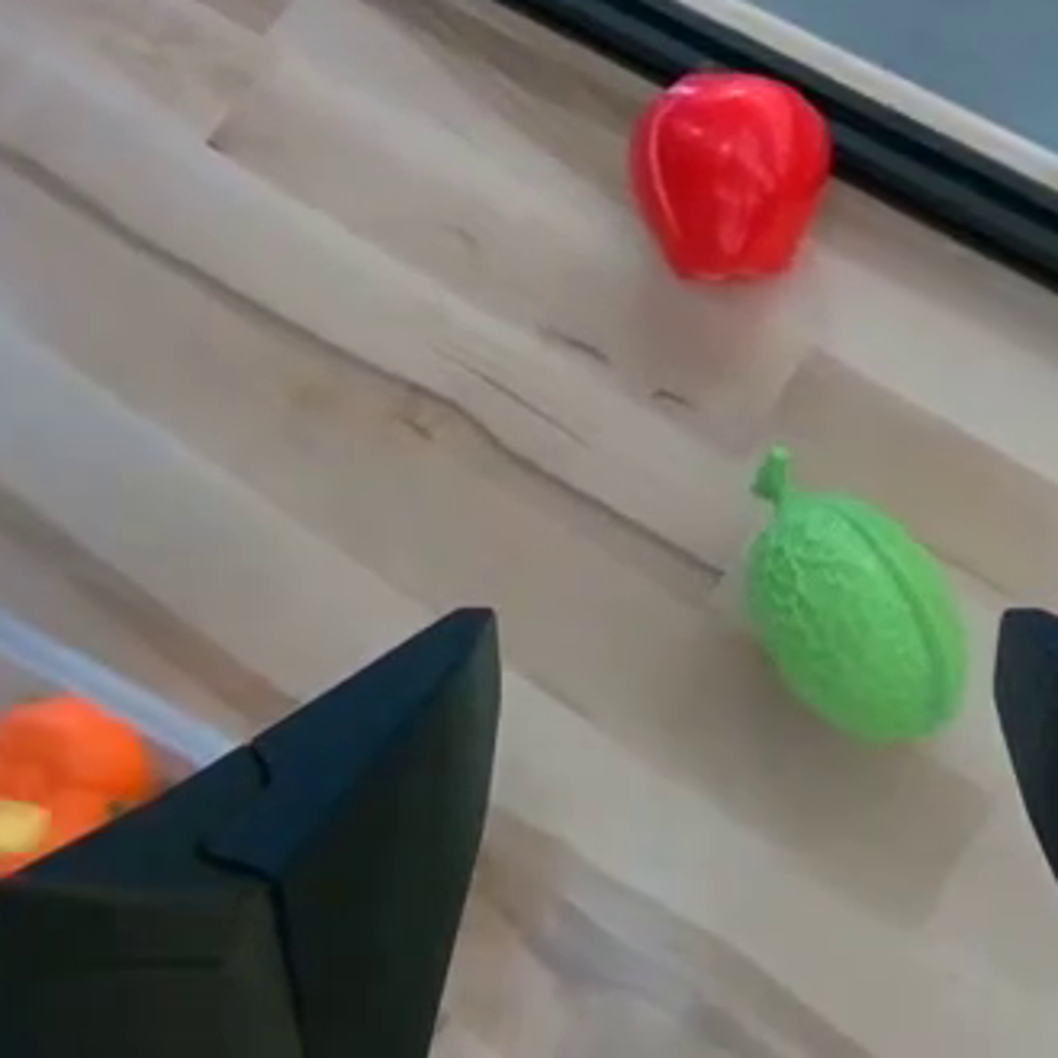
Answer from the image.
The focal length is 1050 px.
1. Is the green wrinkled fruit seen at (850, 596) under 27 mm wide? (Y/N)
N.
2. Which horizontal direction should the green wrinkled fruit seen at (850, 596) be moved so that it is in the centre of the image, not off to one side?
Left.
